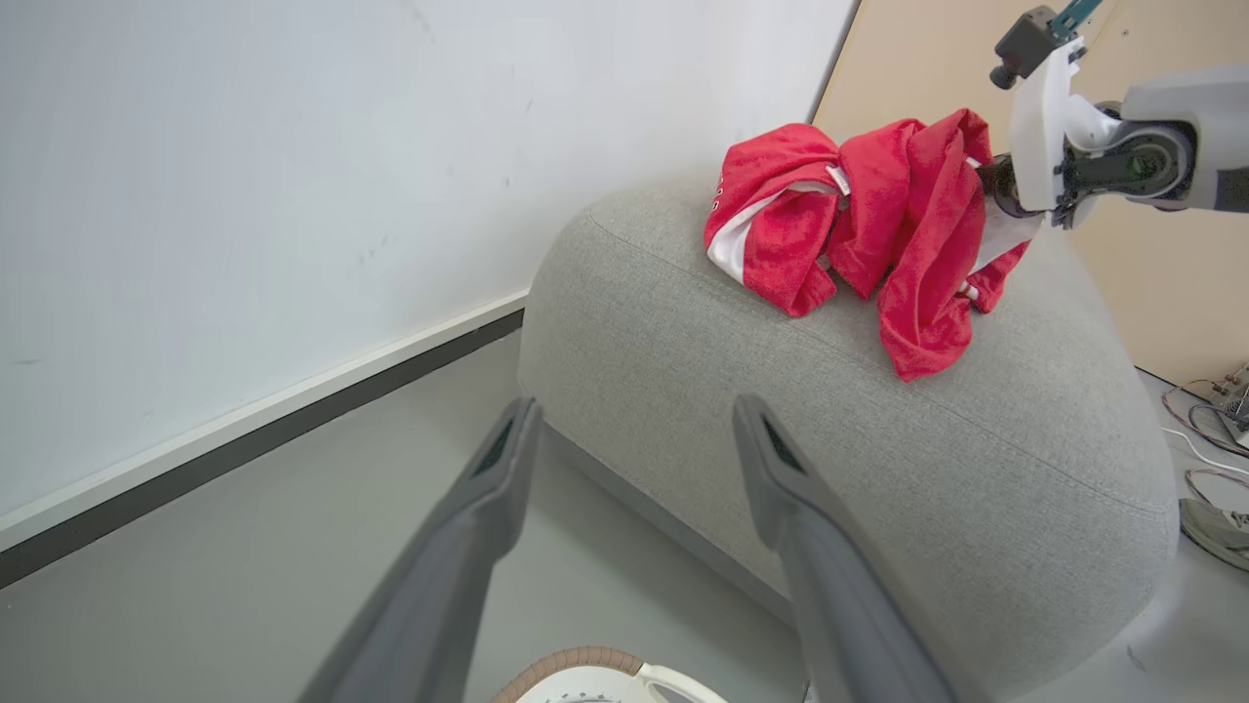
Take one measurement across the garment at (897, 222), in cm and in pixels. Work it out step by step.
Physical size ≈ 23.0 cm
Endpoints: (751, 139), (1003, 283)
Size in the image = √((1003 − 751)² + (283 − 139)²) = 290 px
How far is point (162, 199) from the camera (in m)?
0.34
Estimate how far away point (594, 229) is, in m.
0.43
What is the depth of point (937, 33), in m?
1.17
